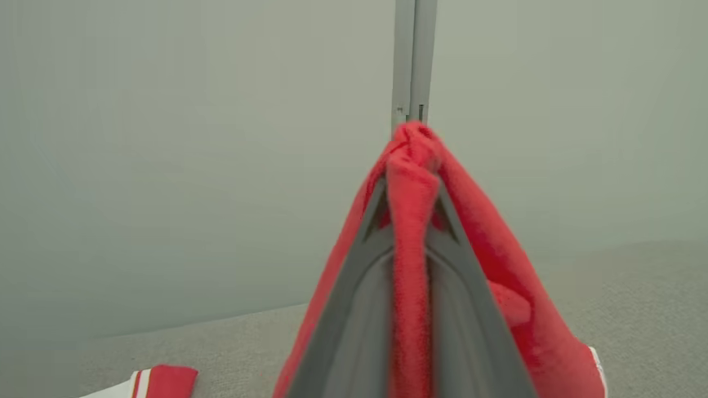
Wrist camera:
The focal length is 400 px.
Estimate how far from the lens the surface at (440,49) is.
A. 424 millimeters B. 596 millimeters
B. 596 millimeters
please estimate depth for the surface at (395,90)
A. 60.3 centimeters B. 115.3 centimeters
A. 60.3 centimeters
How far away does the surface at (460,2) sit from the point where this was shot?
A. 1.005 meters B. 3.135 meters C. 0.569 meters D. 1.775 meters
C. 0.569 meters
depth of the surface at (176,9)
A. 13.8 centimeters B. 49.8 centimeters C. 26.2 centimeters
B. 49.8 centimeters
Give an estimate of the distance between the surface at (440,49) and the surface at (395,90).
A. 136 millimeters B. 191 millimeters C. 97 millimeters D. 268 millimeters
C. 97 millimeters
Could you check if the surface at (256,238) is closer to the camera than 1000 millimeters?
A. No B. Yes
B. Yes
